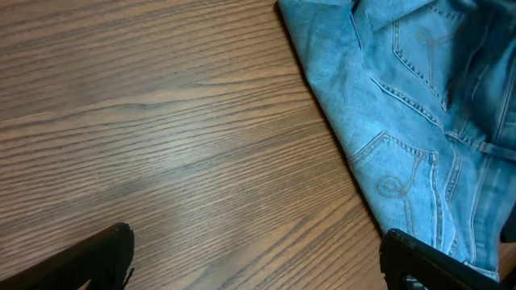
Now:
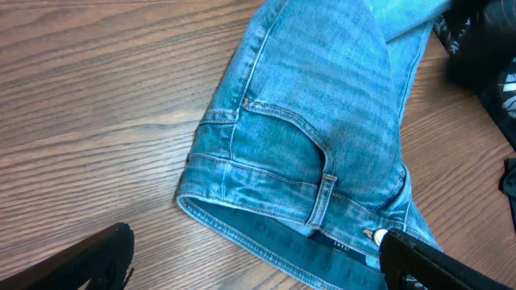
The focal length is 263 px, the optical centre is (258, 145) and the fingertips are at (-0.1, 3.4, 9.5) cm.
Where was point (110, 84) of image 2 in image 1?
[85, 61]
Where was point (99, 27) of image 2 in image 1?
[72, 1]
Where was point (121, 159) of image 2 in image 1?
[100, 141]
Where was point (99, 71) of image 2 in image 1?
[73, 46]
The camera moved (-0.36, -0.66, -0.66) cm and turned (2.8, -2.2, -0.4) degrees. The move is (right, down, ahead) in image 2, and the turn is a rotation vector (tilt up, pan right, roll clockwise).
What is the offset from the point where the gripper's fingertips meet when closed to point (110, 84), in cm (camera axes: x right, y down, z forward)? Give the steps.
Same point in image 1: (85, 61)
Lens distortion: small
With the camera's turn undone = (85, 61) rotated by (-2.8, 2.2, 0.4) degrees = (102, 76)
Disparity in x = 102 - 110 = -8 px, too small to triangulate
Depth by eye ≈ 23.9 cm
Right of the camera ≈ -13.7 cm
Down from the camera ≈ -5.6 cm
Offset = (right, down, depth) - fingertips = (-13.7, -5.6, 23.9) - (-0.1, 3.4, 9.5) = (-13.6, -9.0, 14.4) cm
Between the fingers? no
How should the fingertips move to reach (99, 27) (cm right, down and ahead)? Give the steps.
Same point in image 1: (72, 1)
Lens distortion: small
With the camera's turn undone = (72, 1) rotated by (-2.8, 2.2, 0.4) degrees = (92, 19)
Disparity in y = 19 - 27 = -8 px, too small to triangulate
Depth by eye ≈ 24.7 cm
Right of the camera ≈ -15.2 cm
Down from the camera ≈ -11.2 cm
Offset = (right, down, depth) - fingertips = (-15.2, -11.2, 24.7) - (-0.1, 3.4, 9.5) = (-15.1, -14.6, 15.2) cm
Between the fingers? no
